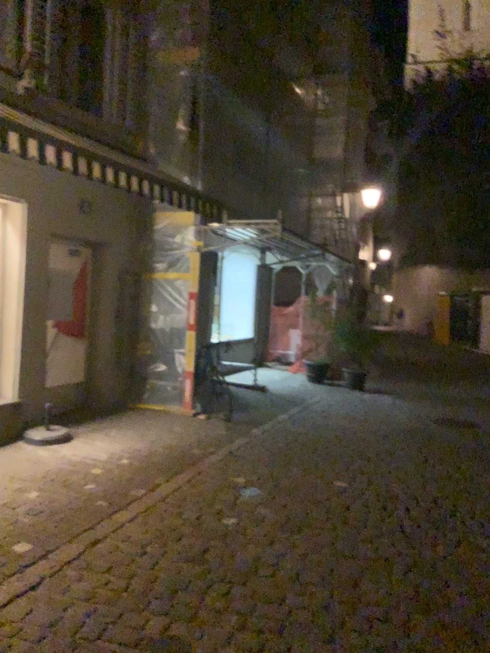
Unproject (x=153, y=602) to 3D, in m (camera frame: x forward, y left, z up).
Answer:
(2.87, 0.47, -1.48)

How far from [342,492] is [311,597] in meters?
1.68

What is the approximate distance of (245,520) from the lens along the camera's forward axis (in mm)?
3916

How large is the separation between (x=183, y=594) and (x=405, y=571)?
132cm

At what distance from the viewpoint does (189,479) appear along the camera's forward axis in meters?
4.70

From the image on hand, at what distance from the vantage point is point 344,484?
15.5 ft

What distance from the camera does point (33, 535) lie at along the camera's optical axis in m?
3.50

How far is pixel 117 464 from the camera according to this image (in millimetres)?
4973

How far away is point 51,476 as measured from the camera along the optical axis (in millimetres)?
4535

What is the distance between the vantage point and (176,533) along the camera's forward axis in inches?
144

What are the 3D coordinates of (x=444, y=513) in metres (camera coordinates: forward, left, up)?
(4.14, -1.51, -1.46)

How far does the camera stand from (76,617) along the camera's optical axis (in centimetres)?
272

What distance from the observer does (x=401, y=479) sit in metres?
4.82

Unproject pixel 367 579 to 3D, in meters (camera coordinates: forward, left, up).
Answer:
(3.15, -0.71, -1.49)
